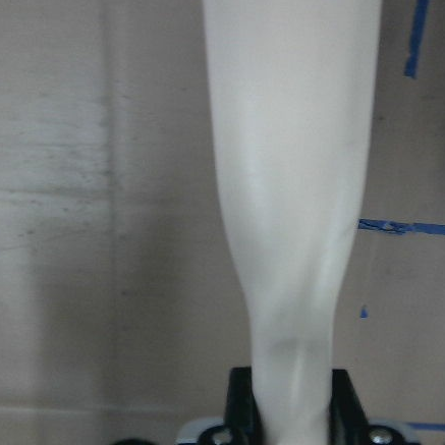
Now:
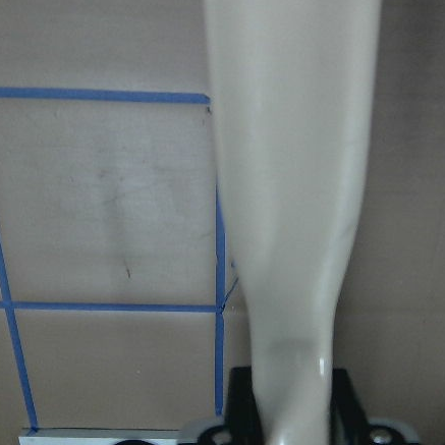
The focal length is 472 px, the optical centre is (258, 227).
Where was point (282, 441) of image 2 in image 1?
moved
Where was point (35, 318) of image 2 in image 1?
out of view
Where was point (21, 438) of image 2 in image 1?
out of view
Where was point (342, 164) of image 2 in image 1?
moved
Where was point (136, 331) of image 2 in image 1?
out of view
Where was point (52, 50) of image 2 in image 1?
out of view
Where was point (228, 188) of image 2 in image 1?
moved
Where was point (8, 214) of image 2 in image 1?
out of view
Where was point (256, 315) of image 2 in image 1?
moved
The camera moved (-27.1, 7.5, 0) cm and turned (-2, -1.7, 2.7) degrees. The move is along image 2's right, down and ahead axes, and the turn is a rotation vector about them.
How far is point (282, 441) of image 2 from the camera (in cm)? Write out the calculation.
Same point in image 1: it moved, so can't triangulate
Depth ≈ 13.8 cm
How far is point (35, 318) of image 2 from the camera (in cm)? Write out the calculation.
Same point in image 1: out of view, so can't triangulate
Depth ≈ 54.9 cm
